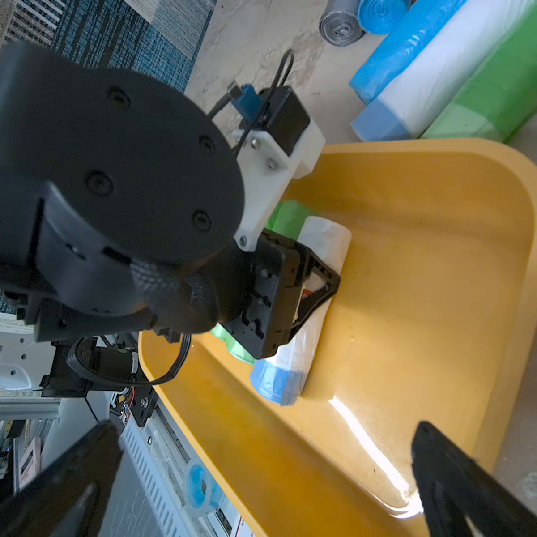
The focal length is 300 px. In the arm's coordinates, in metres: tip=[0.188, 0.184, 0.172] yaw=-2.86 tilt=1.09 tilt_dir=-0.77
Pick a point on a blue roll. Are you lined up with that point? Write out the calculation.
Blue roll: at (423, 21)
Where the gripper would land if it went straight down: (430, 423)
Gap right in the image: about 0.064 m (measured parallel to the ground, though from here the point appears left of the landing spot)
Gap up in the image: about 0.275 m
Image right, in the arm's axes = (cos(yaw), sin(yaw)) = (cos(-2.86), sin(-2.86)) = (-0.961, -0.278)
Image up, in the arm's axes = (-sin(yaw), cos(yaw)) = (0.278, -0.961)
Move = gap right * image right + gap up * image up = 0.064 * (-0.961, -0.278) + 0.275 * (0.278, -0.961) = (0.015, -0.282) m
Target = tip + move = (0.188, 0.184) + (0.015, -0.282) = (0.203, -0.098) m
Distance to move = sqrt(0.015^2 + (-0.282)^2) = 0.282 m
Lined up (within 0.02 m)? 0.282 >= 0.02, so no
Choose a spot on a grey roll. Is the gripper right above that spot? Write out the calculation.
Grey roll: at (339, 27)
Where the gripper would land if it went straight down: (430, 423)
Gap right in the image: about -0.012 m
Gap up in the image: about 0.380 m
Image right, in the arm's axes = (cos(yaw), sin(yaw)) = (cos(-2.86), sin(-2.86)) = (-0.961, -0.278)
Image up, in the arm's axes = (-sin(yaw), cos(yaw)) = (0.278, -0.961)
Move = gap right * image right + gap up * image up = -0.012 * (-0.961, -0.278) + 0.380 * (0.278, -0.961) = (0.117, -0.362) m
Target = tip + move = (0.188, 0.184) + (0.117, -0.362) = (0.305, -0.178) m
Distance to move = sqrt(0.117^2 + (-0.362)^2) = 0.380 m
Lined up (within 0.02 m)? 0.380 >= 0.02, so no
